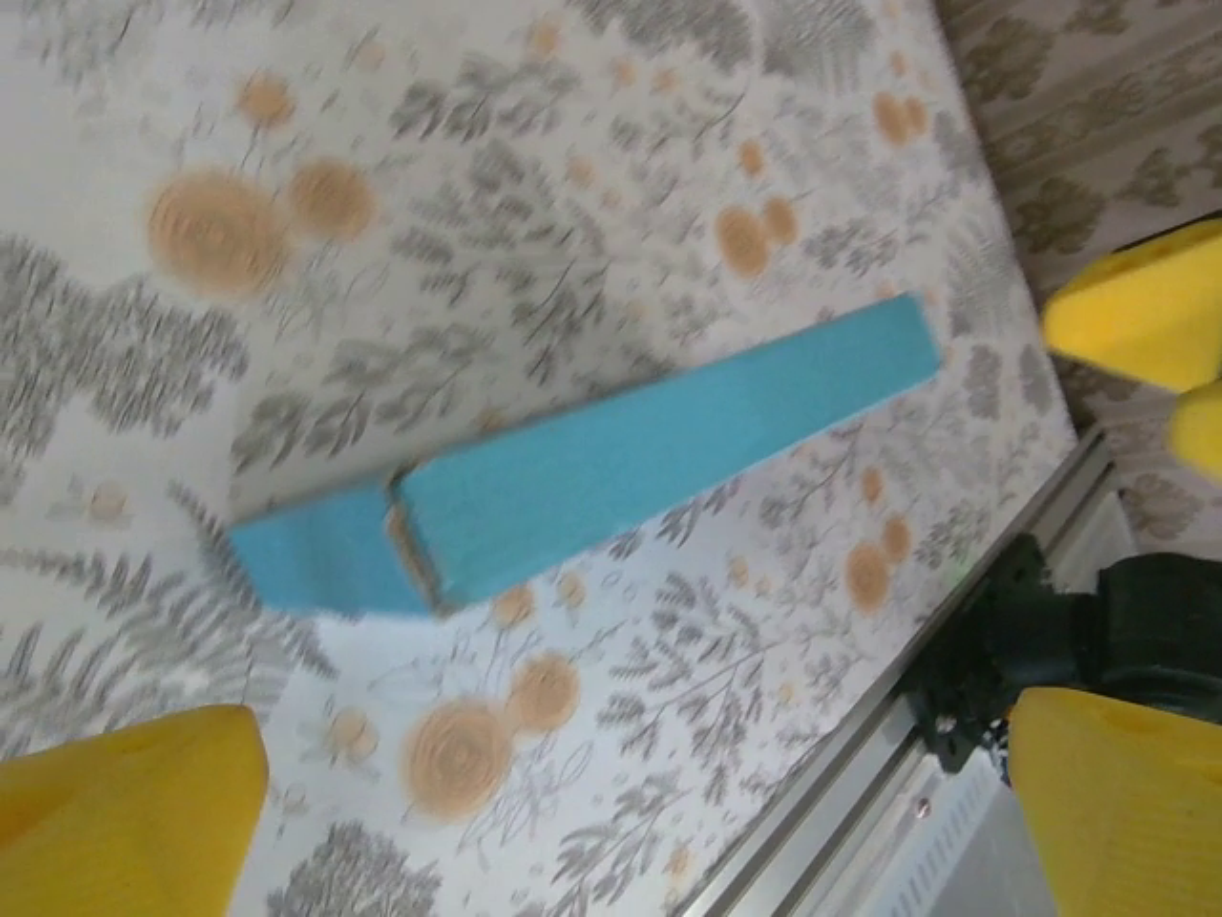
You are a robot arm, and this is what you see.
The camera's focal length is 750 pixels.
Can you estimate how long the box is? Use cm.
23 cm
Do you know how wide the box is? Use cm.
3 cm
